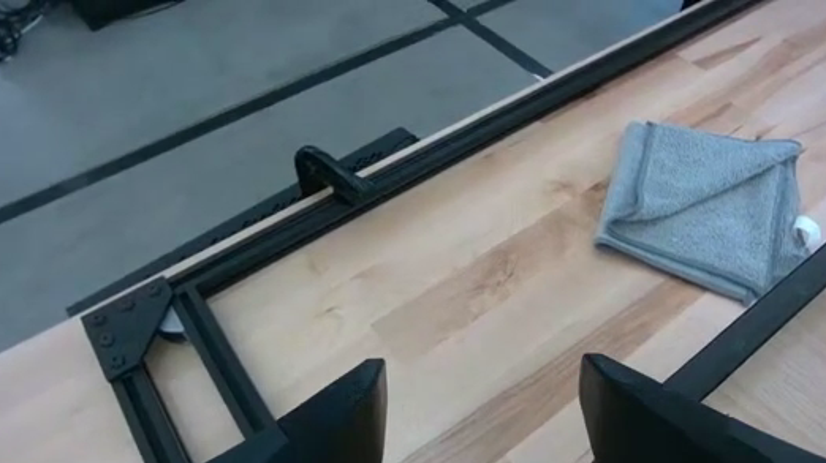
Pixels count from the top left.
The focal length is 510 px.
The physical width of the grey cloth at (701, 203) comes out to 0.148 m.
